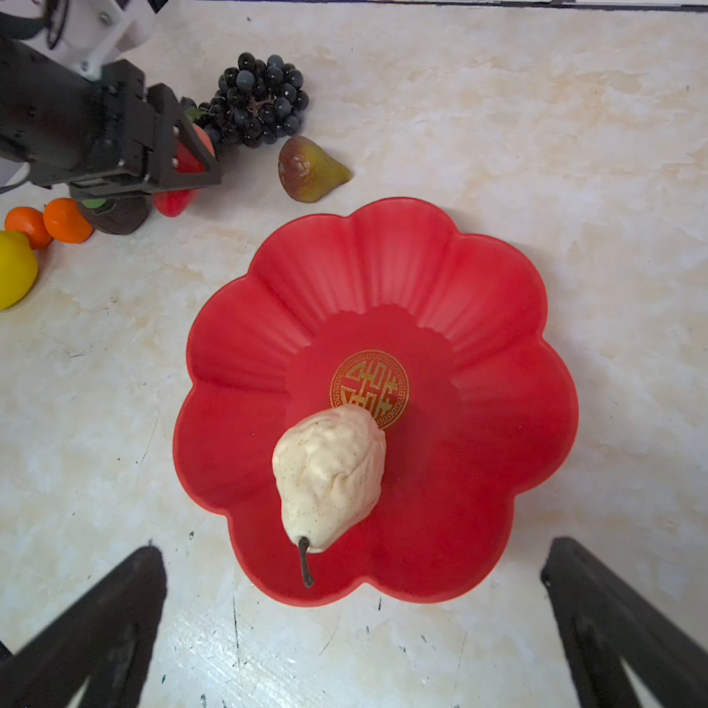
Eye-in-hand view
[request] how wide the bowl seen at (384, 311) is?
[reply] Roughly 0.246m
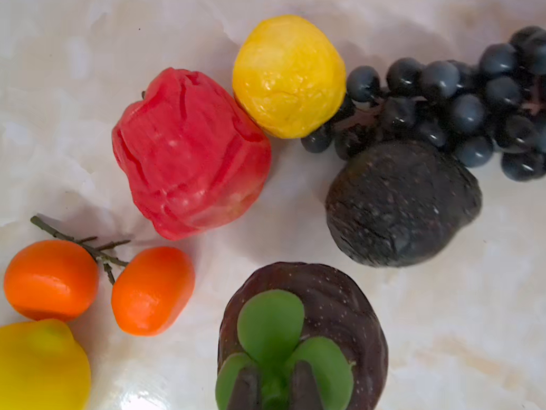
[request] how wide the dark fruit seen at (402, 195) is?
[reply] Roughly 0.065m
